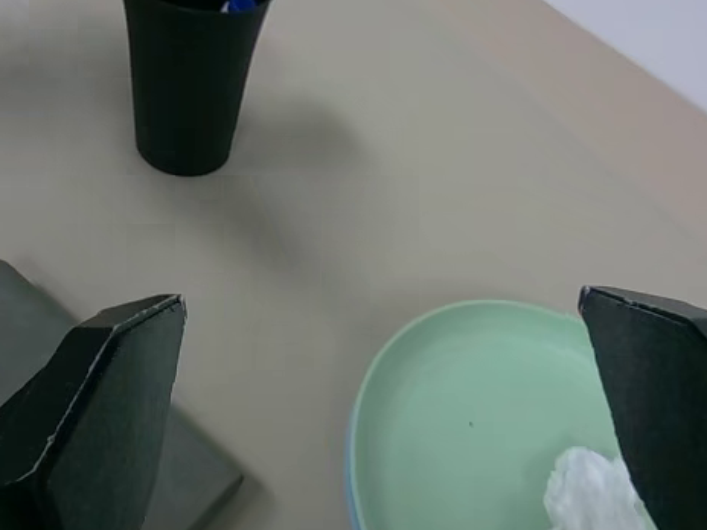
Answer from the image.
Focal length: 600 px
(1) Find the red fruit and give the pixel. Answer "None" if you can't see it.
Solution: None
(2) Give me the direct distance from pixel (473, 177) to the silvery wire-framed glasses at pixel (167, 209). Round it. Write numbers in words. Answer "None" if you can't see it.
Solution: None
